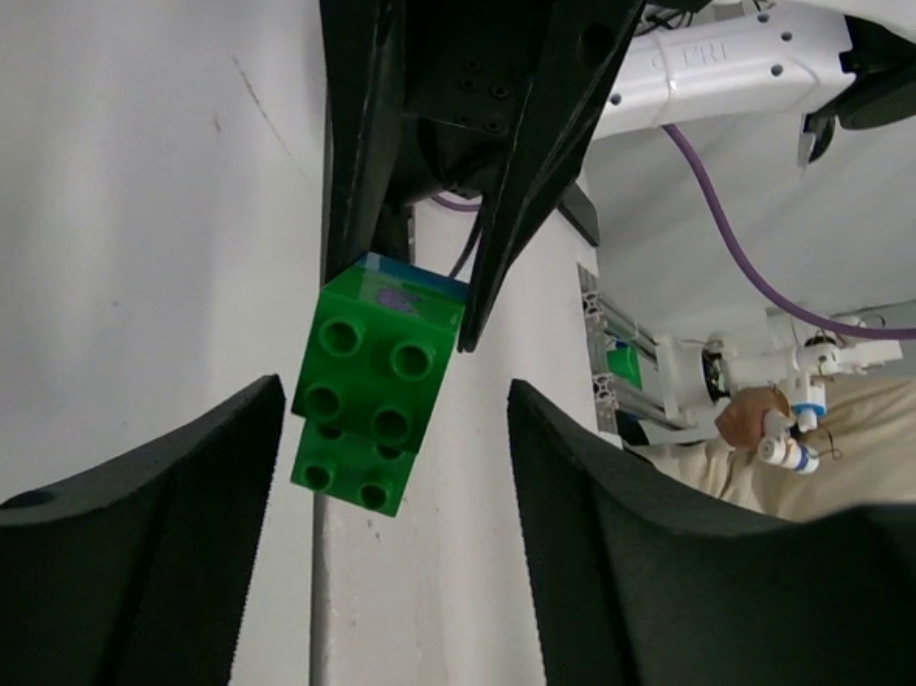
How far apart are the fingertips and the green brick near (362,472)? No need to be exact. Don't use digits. Two centimetres
